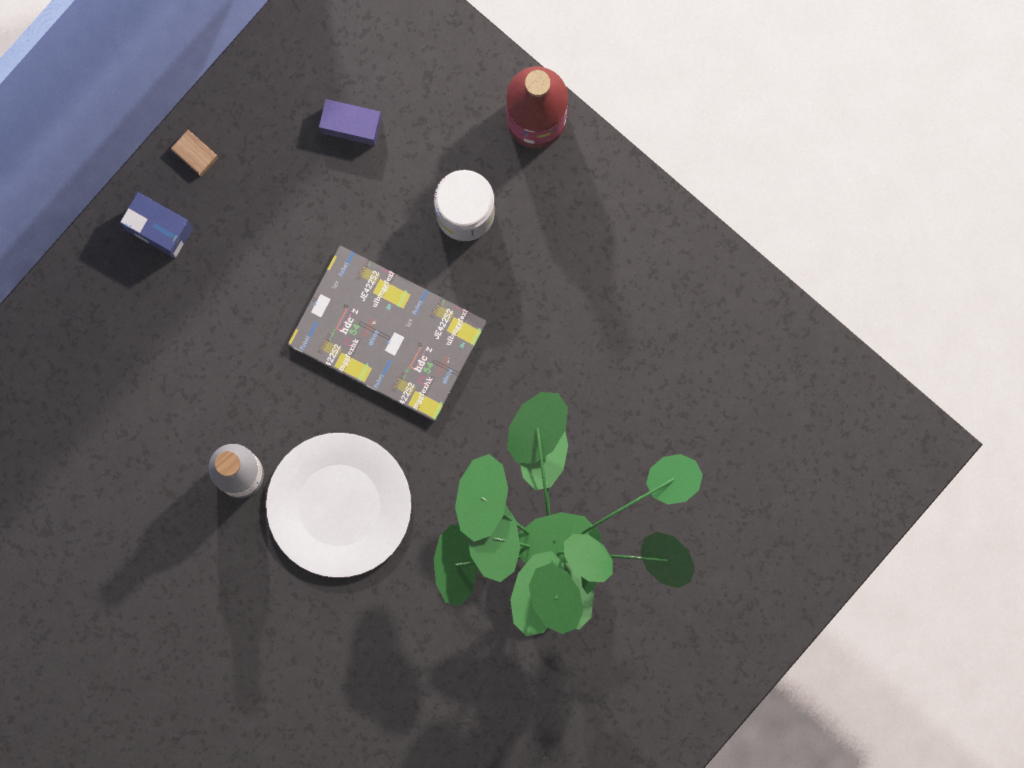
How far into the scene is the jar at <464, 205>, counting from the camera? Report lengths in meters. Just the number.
5.03
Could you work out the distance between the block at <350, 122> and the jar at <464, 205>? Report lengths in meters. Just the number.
0.21
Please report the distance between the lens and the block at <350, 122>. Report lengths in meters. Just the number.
5.13
